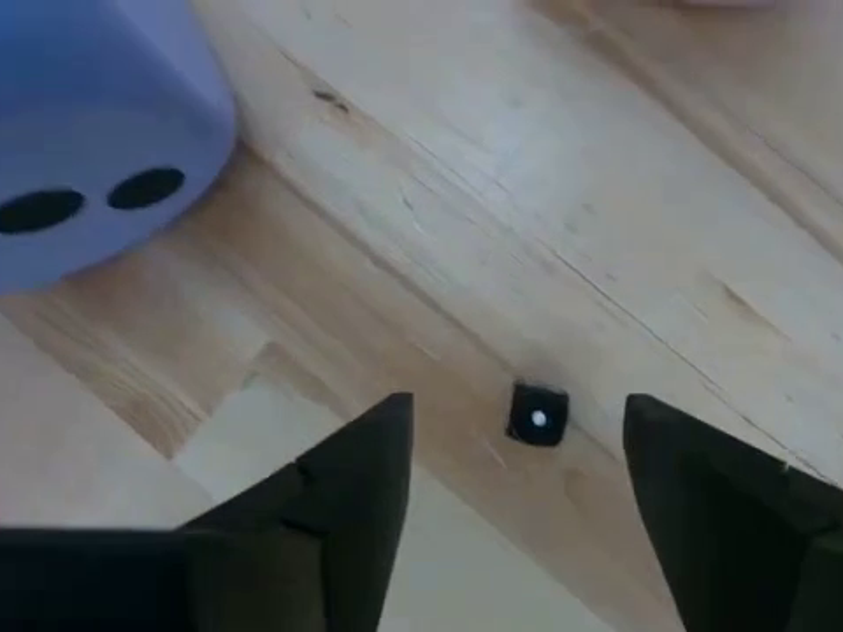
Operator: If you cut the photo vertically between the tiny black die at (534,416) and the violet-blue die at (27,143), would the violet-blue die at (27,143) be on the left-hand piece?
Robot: yes
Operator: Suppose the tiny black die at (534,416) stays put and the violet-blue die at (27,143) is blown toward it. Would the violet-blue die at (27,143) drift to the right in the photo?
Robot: yes
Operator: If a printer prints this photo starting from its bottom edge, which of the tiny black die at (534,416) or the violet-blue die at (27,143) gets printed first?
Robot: the tiny black die
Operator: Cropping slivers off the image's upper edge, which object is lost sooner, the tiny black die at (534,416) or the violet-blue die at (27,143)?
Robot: the violet-blue die
